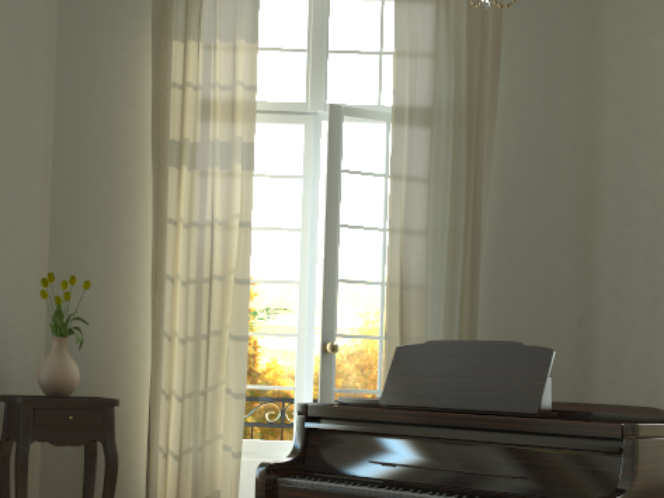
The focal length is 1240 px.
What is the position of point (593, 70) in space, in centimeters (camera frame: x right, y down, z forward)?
(135, -92, 679)

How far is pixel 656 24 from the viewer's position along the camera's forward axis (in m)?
6.60

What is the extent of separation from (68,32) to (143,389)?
191 cm

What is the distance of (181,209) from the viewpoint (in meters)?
6.34

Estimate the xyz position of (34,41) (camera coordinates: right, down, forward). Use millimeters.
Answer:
(-1534, -1075, 6376)

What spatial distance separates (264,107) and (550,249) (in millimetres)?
1708

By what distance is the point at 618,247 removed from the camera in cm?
660

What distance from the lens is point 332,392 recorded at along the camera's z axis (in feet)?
21.3

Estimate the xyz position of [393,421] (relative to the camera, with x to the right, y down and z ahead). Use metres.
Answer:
(0.24, 0.69, 4.97)

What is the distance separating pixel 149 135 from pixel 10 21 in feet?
2.98

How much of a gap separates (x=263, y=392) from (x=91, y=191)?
1.43 meters

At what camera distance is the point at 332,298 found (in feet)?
21.4

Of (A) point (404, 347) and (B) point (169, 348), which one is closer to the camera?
(A) point (404, 347)

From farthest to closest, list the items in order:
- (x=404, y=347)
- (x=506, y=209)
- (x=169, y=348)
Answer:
(x=506, y=209)
(x=169, y=348)
(x=404, y=347)

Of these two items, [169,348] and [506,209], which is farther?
[506,209]

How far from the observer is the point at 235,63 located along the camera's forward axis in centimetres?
642

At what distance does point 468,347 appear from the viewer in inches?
197

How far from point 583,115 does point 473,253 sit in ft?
3.27

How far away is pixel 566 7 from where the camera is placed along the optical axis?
6.82 metres

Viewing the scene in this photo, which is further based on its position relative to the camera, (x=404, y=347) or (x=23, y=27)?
(x=23, y=27)

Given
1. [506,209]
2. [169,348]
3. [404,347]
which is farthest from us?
[506,209]

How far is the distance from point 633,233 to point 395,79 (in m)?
1.44

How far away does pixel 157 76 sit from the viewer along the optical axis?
6.36 metres
